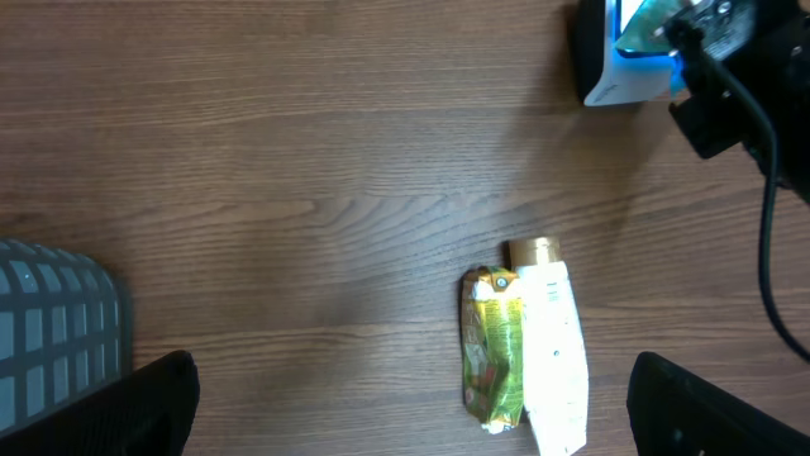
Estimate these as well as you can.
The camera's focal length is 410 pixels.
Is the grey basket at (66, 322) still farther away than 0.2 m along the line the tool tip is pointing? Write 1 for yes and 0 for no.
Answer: 0
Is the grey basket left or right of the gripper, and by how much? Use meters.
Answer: 0.235 m left.
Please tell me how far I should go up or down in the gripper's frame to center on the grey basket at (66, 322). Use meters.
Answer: 0.109 m down.
